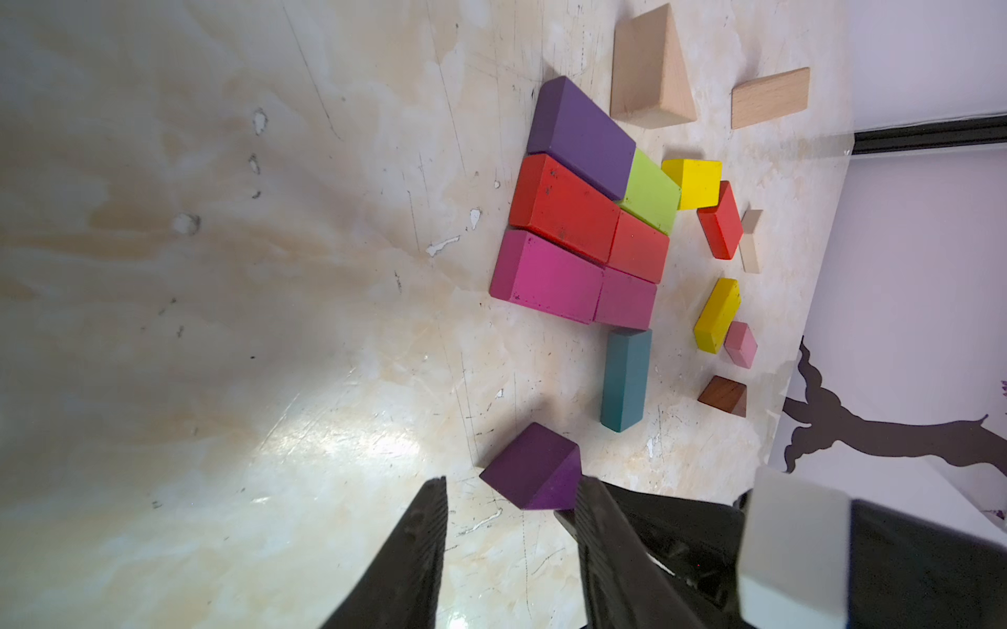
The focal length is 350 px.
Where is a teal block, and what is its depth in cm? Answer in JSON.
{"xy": [627, 357], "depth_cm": 21.7}
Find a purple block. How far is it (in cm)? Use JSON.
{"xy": [575, 132], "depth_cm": 15.3}
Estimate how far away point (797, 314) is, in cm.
59.3
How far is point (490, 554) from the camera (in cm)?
18.8
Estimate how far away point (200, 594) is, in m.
0.106
